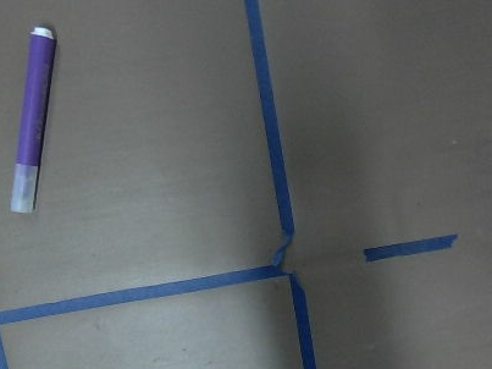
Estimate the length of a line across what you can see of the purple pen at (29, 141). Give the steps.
Actual size ≈ 13.4 cm
Edge pixels: (21, 211), (44, 28)
Size in the image = √((44 - 21)² + (211 - 28)²) = 184 px
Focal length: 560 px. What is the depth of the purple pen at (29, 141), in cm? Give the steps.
Distance from the camera = focal length × actual size / size in the image = 560 × 13.4 / 184 = 40.8 cm
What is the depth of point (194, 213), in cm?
43.3
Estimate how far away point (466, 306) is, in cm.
45.1
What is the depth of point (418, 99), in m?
0.426
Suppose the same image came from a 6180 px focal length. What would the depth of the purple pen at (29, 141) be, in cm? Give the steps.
Distance from the camera = focal length × actual size / size in the image = 6180 × 13.4 / 184 = 450.1 cm
